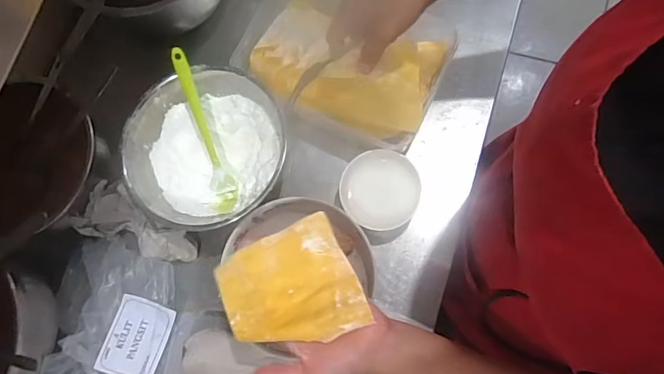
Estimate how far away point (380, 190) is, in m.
0.52
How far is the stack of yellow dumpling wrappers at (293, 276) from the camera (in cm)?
41.9
